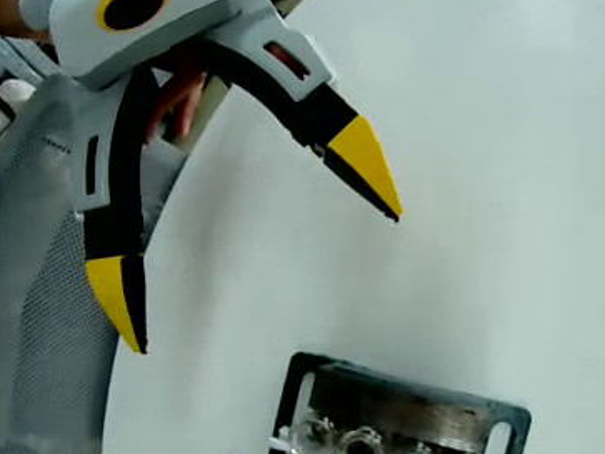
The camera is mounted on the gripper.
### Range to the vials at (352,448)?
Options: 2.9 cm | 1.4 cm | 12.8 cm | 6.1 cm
12.8 cm

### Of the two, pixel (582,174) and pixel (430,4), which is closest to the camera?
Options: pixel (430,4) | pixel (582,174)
pixel (582,174)

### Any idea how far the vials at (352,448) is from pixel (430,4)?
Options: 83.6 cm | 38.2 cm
38.2 cm

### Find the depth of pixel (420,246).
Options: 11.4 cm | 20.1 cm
20.1 cm

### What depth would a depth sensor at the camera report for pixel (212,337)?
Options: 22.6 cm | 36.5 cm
22.6 cm

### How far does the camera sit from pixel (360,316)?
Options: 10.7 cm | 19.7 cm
19.7 cm

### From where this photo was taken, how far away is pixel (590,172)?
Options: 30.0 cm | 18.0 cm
18.0 cm

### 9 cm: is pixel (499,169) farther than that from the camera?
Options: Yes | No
Yes

